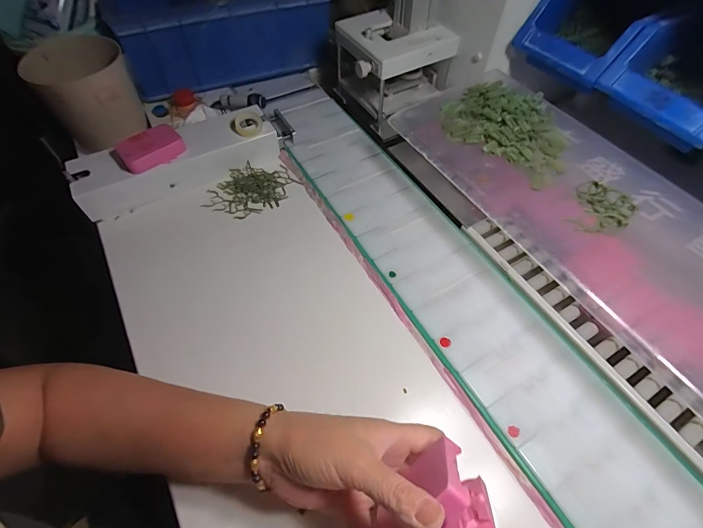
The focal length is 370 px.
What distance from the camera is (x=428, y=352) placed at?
1.250 ft

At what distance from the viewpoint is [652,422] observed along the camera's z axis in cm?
34.0

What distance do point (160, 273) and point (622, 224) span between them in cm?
53.2

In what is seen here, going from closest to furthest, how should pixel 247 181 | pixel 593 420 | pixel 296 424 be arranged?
pixel 296 424 < pixel 593 420 < pixel 247 181

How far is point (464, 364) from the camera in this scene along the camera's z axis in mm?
366

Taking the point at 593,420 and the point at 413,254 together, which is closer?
the point at 593,420

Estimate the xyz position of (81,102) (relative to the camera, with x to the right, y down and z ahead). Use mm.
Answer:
(-360, -215, 499)

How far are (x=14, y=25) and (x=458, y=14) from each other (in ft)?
2.097

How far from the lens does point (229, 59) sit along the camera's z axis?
67.0 centimetres

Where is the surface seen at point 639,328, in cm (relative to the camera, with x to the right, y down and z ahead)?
(28.8, 6.4, 37.3)

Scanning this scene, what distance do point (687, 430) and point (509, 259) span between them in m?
0.224

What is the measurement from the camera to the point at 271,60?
0.701 metres

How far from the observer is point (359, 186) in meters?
0.503

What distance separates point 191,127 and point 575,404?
0.564 m

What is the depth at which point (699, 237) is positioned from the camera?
0.332 metres

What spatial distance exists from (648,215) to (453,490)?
1.038 ft

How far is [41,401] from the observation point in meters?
0.281

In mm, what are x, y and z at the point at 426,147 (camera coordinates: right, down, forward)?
(84, -130, 420)

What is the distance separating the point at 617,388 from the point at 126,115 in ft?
2.342

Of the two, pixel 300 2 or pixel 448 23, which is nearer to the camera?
pixel 448 23

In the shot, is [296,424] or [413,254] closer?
[296,424]

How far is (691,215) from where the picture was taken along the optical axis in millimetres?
344

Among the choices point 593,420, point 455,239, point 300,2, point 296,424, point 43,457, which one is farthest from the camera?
point 300,2
